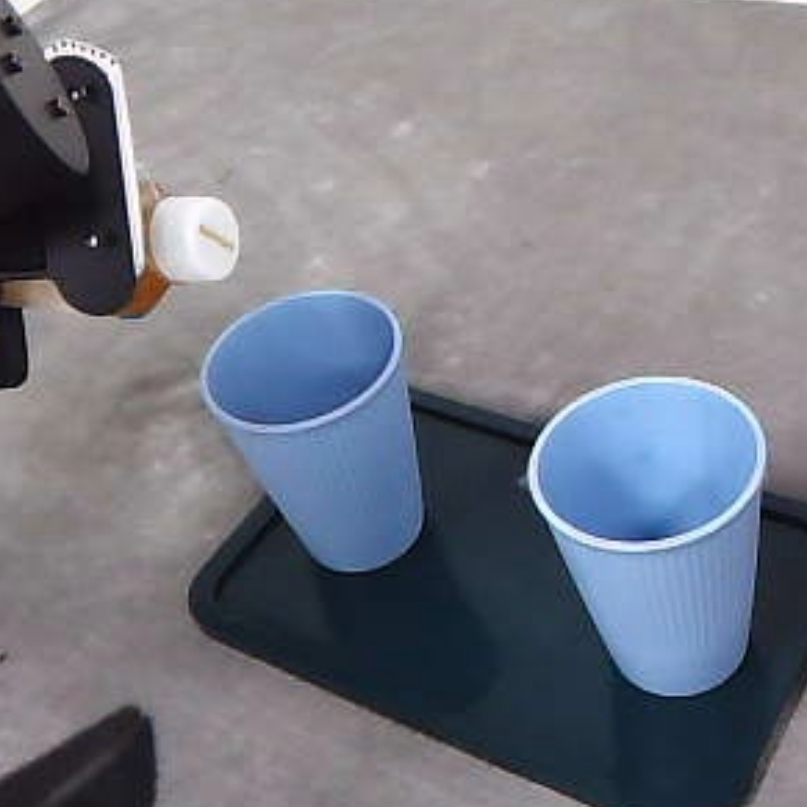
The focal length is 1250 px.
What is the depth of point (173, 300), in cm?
72.3
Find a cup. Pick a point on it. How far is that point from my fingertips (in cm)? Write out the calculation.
Where the fingertips would meet: at (542, 742), depth ≈ 12.3 cm
Cup: at (650, 467), depth ≈ 48.3 cm
Forward = object depth - fingertip depth = 48.3 - 12.3 = 36.0 cm
Right of the fingertips ≈ 4.5 cm
Down from the fingertips ≈ -2.0 cm
Distance = √(forward² + right² + down²) = √(36.0² + 4.5² + (-2.0)²) = 36.3 cm
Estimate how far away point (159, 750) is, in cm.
51.4
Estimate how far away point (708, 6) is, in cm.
85.1
